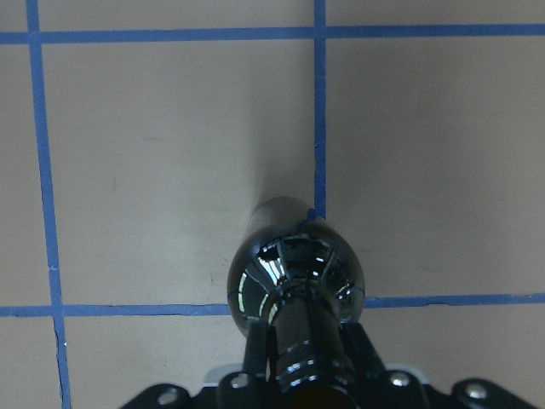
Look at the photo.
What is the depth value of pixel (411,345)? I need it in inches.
14.5 in.
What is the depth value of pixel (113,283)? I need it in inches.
14.0 in.
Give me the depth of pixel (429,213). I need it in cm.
35.4 cm.
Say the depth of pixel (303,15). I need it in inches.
13.0 in.
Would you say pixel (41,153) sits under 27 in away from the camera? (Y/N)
Y.
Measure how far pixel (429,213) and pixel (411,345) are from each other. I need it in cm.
12.6 cm.
